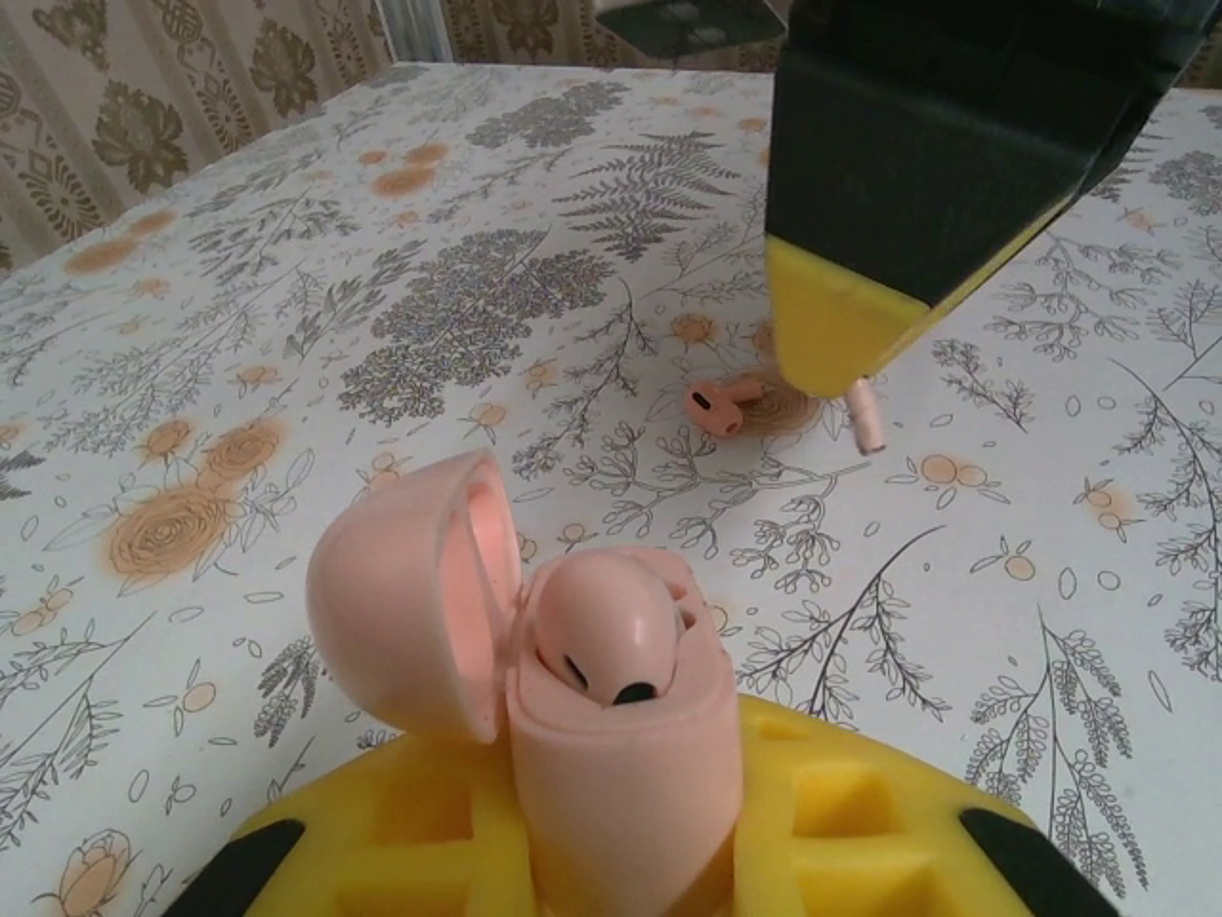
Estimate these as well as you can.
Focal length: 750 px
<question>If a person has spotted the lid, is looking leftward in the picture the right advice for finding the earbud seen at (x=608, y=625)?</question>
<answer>no</answer>
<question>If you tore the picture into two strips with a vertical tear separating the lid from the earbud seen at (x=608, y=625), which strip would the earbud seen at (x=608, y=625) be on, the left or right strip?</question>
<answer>right</answer>
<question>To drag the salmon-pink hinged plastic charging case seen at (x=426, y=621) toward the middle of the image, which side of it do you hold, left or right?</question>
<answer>right</answer>
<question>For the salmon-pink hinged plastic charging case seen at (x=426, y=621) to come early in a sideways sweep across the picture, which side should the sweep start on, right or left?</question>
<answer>left</answer>
